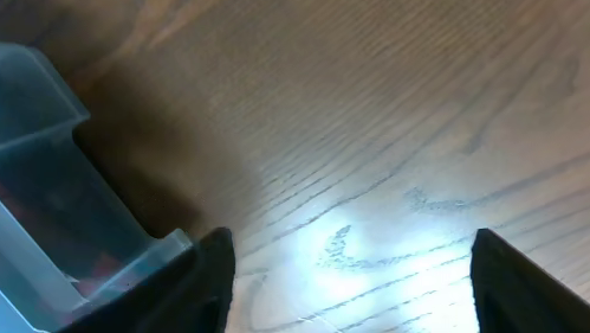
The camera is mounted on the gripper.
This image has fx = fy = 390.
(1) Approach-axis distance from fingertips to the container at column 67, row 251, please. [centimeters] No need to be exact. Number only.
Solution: 10
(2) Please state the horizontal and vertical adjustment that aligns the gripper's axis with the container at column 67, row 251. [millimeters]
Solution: left 167, then down 93
